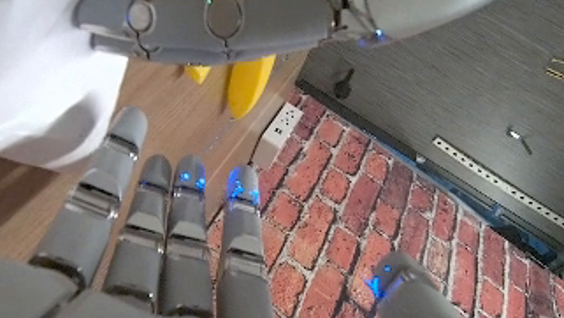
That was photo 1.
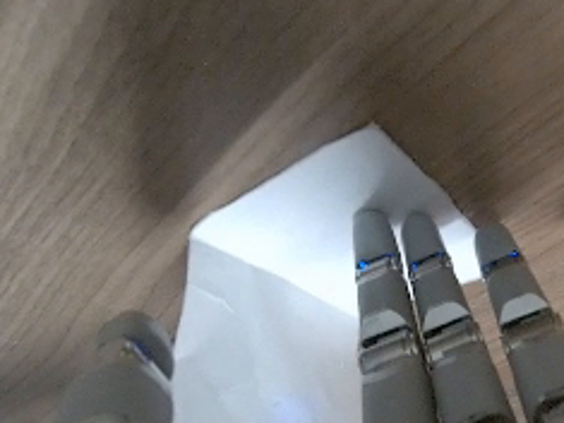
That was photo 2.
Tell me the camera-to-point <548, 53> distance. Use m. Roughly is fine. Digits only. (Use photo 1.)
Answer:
1.7
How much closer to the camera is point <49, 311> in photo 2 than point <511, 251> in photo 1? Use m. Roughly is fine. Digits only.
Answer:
0.8
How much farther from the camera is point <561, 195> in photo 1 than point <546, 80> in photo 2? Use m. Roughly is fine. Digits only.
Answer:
1.8
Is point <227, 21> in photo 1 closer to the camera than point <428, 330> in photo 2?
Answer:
No.
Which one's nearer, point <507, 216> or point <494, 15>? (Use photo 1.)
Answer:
point <494, 15>
